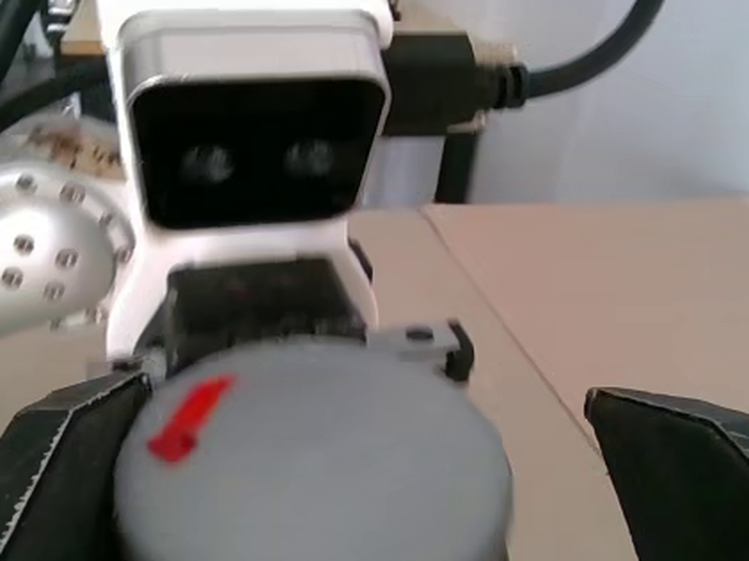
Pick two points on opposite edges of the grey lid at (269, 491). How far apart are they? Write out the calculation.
True size ≈ 4.5 cm
Opposite edges: (120, 513), (504, 457)
Size in pixels = √((504 - 120)² + (513 - 457)²) = 388 px
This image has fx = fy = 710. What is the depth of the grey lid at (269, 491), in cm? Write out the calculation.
Depth = focal length × true size / size in pixels = 710 × 4.5 / 388 = 8.2 cm
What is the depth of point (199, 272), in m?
0.142
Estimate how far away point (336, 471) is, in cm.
8.0
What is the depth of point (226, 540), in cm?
7.3
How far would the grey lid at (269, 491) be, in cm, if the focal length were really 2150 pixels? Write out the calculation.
Depth = focal length × true size / size in pixels = 2150 × 4.5 / 388 = 24.9 cm
